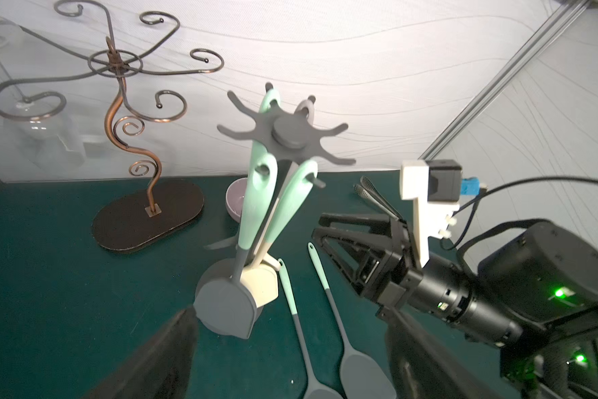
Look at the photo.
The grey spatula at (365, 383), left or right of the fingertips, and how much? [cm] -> right 13.8 centimetres
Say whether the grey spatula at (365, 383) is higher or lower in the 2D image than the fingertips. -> lower
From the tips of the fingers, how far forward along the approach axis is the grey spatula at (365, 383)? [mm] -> approx. 166 millimetres
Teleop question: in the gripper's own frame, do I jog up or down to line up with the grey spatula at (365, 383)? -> down
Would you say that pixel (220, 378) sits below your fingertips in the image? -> yes
